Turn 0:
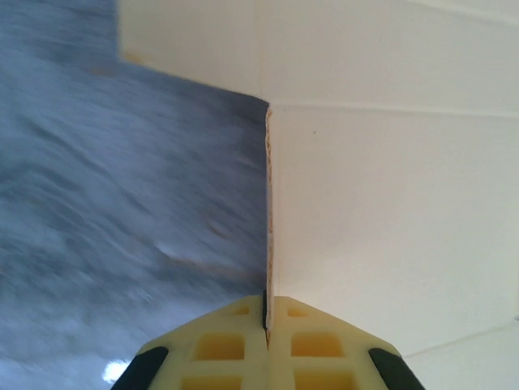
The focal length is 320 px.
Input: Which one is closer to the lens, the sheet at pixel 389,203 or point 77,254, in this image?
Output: point 77,254
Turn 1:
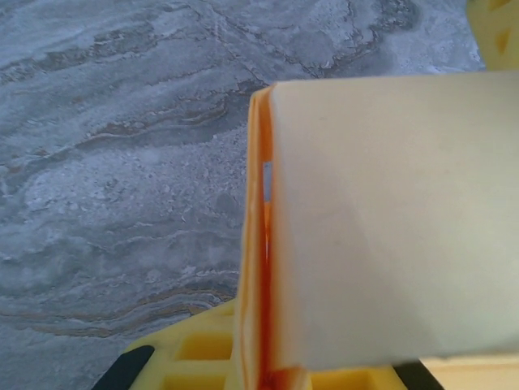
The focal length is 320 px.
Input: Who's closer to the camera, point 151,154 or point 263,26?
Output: point 151,154
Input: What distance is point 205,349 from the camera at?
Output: 7.2 cm
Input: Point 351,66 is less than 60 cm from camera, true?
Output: yes
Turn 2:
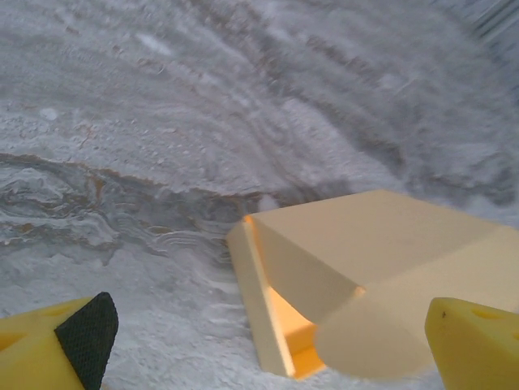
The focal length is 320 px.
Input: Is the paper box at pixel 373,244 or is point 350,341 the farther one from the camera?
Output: the paper box at pixel 373,244
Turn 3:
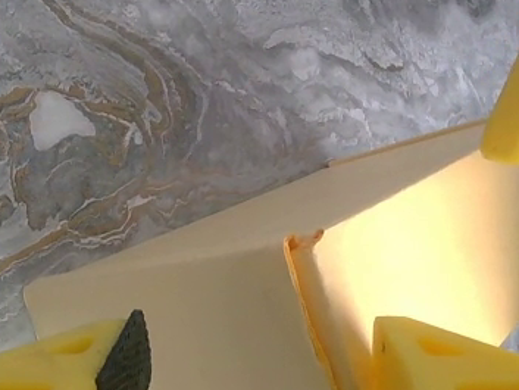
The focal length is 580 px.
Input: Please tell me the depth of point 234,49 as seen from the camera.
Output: 23.9 cm
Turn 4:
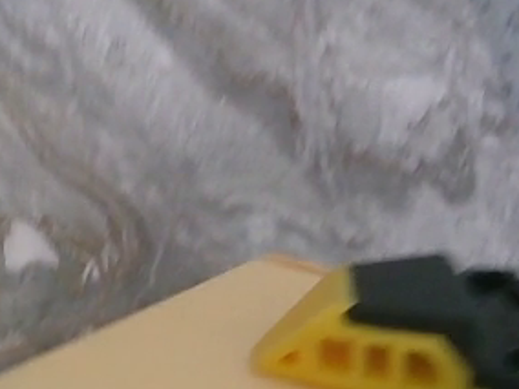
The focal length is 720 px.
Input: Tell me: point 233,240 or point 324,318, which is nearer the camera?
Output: point 324,318
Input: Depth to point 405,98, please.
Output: 53.3 cm
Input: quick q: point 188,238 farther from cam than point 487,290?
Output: yes
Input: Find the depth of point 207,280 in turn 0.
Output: 13.4 cm
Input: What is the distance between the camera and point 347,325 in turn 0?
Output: 7.2 cm
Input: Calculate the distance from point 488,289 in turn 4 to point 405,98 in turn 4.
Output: 32.7 cm
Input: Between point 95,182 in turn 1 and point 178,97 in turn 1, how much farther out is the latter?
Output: 4.8 cm
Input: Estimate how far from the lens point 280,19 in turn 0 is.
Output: 13.1 cm
